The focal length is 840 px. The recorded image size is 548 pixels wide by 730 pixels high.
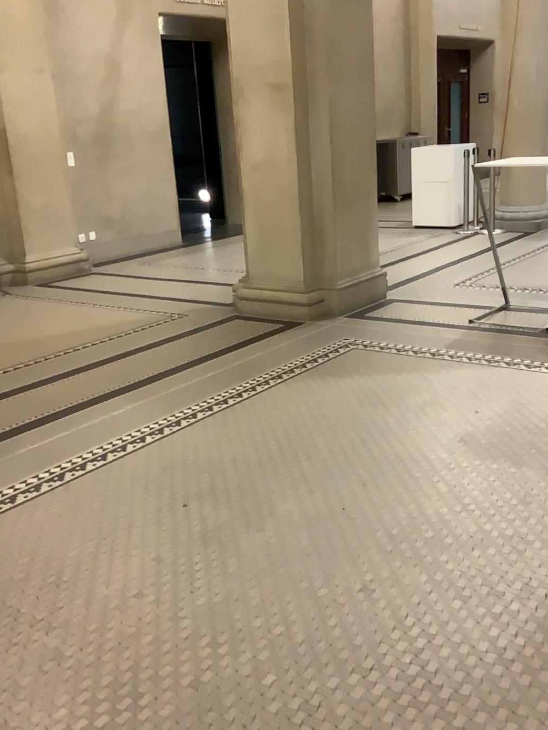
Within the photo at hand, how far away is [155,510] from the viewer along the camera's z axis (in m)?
3.40

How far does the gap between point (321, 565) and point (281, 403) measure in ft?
5.52

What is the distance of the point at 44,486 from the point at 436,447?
173cm

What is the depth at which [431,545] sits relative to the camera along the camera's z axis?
116 inches

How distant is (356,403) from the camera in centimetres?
441

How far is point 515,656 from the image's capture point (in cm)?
234

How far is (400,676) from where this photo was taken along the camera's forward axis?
2.29 meters

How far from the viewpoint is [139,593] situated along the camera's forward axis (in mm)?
2798

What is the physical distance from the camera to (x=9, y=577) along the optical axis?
2966 mm

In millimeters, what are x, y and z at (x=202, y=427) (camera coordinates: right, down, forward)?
(-357, 316, 4253)

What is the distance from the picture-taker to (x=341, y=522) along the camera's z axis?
3.18m

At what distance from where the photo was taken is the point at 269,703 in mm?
2224

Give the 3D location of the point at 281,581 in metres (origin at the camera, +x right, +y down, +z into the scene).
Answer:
(0.03, 0.72, 2.80)

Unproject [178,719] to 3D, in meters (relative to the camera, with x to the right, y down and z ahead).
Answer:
(-0.25, 0.92, 2.20)
